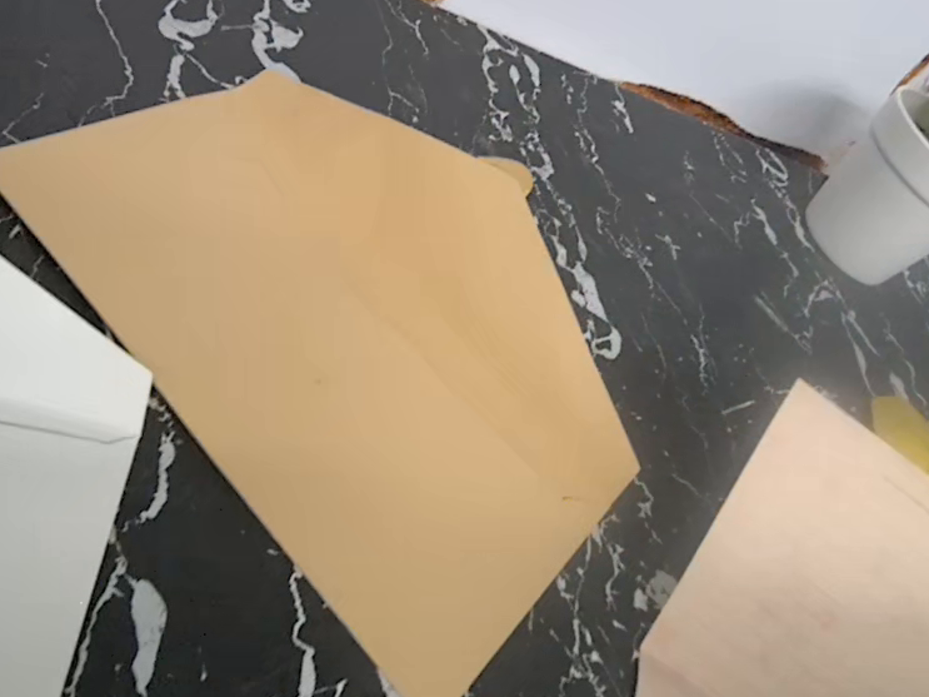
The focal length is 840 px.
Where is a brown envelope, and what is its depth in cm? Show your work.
Pixel: (313, 265)
Opposite edges: (187, 99), (559, 568)
Size in the image = √((559 − 187)² + (568 − 99)²) = 599 px
Actual size ≈ 21.4 cm
Depth = focal length × actual size ÷ size in the image = 840 × 21.4 ÷ 599 = 30.0 cm
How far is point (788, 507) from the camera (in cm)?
28.6
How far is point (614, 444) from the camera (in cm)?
30.8
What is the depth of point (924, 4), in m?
0.544
